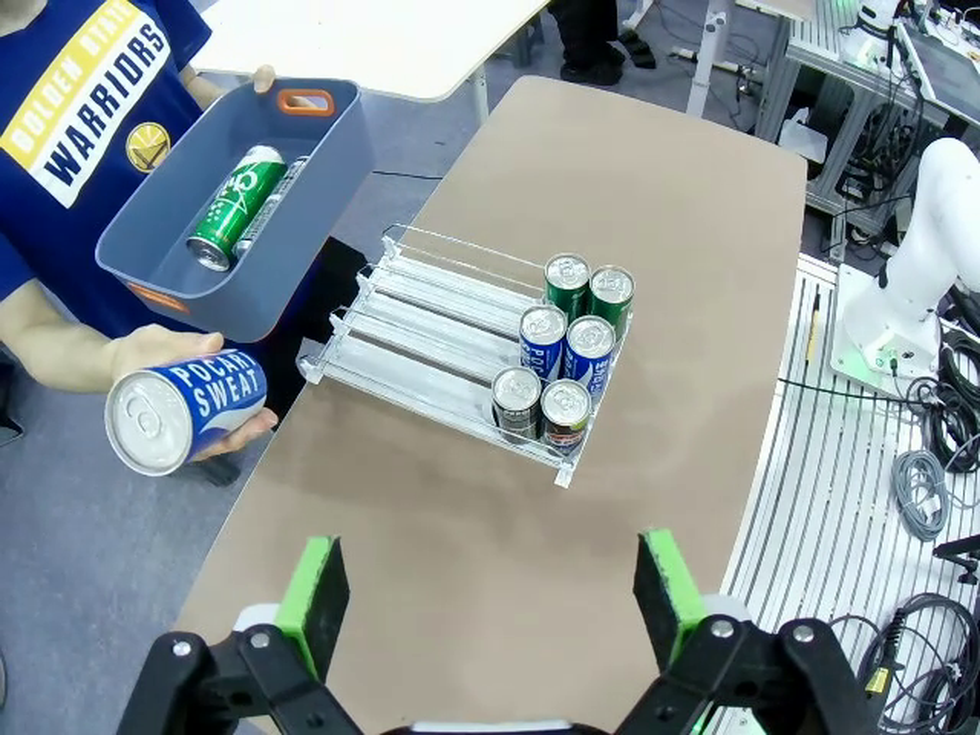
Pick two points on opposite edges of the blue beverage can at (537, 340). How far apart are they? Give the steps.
Real size ≈ 4.4 cm
Edge pixels: (521, 339), (562, 344)
Apparent size = √((562 − 521)² + (344 − 339)²) = 41 px
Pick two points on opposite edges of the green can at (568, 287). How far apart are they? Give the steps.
Real size ≈ 4.7 cm
Edge pixels: (545, 287), (587, 287)
Apparent size = 587 − 545 = 42 px
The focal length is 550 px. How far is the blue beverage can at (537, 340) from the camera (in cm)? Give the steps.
Distance from the camera = focal length × real size / apparent size = 550 × 4.4 / 41 = 59.0 cm
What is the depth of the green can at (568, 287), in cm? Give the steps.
Distance from the camera = focal length × real size / apparent size = 550 × 4.7 / 42 = 61.5 cm
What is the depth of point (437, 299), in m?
0.77
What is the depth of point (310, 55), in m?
1.15
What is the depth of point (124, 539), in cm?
150.8
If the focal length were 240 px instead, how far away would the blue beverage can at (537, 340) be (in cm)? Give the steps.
Distance from the camera = focal length × real size / apparent size = 240 × 4.4 / 41 = 25.8 cm
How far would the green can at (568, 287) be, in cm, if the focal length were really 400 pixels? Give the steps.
Distance from the camera = focal length × real size / apparent size = 400 × 4.7 / 42 = 44.8 cm
